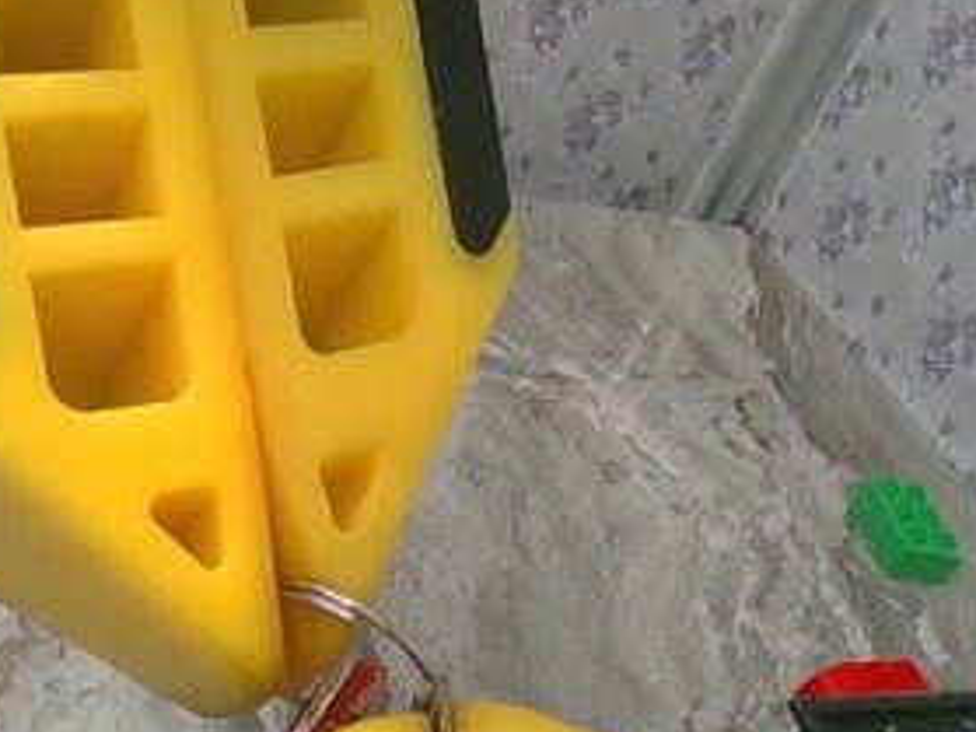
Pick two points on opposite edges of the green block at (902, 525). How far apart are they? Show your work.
Real size ≈ 5.3 cm
Edge pixels: (875, 481), (937, 583)
Size in the image = √((937 - 875)² + (583 - 481)²) = 119 px
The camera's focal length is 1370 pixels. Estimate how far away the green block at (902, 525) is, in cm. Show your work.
Distance from the camera = focal length · real size / size in the image = 1370 · 5.3 / 119 = 61.0 cm
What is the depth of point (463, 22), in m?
0.12
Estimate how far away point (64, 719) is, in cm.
40.7
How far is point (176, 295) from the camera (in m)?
0.10
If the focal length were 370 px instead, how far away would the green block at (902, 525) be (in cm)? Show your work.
Distance from the camera = focal length · real size / size in the image = 370 · 5.3 / 119 = 16.5 cm
